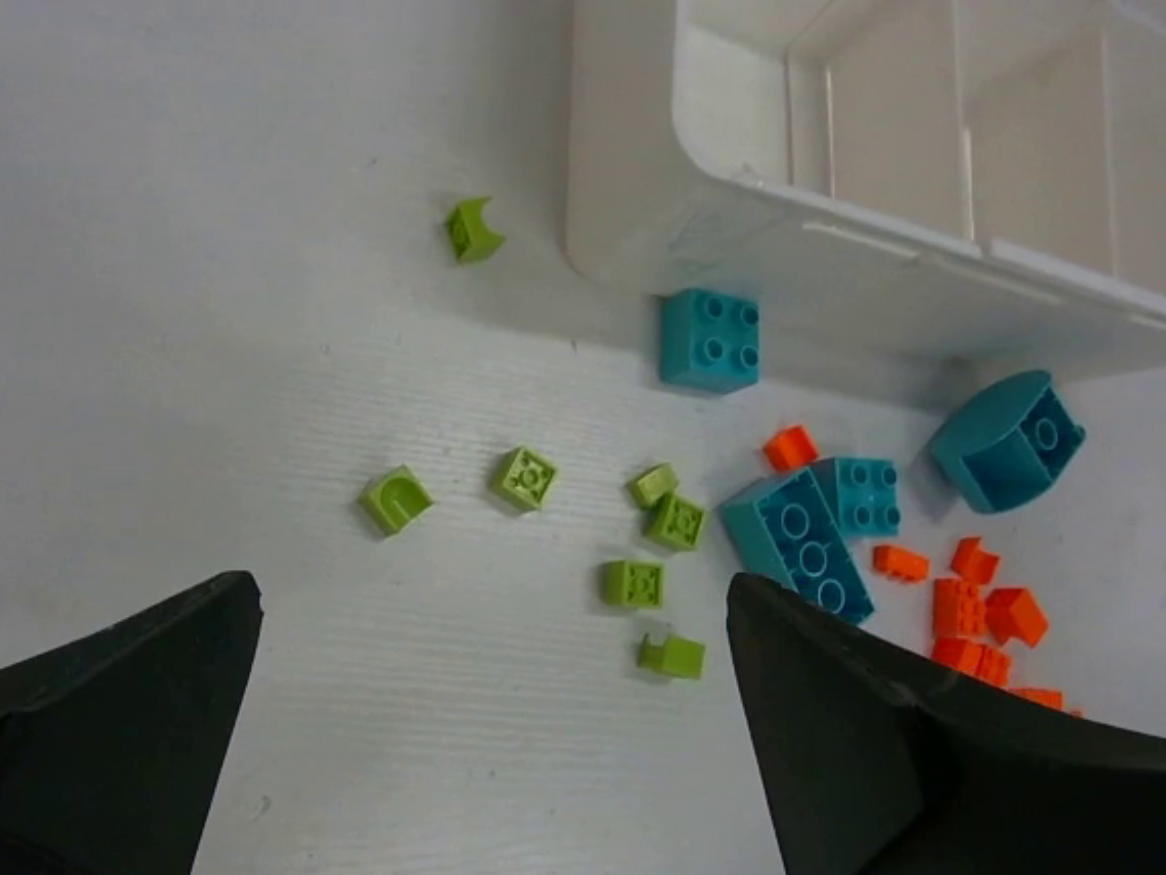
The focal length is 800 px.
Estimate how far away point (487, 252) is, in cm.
27.4
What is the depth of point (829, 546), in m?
0.304
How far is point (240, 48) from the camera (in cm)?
25.5
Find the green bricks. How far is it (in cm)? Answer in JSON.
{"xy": [528, 477], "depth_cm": 26.8}
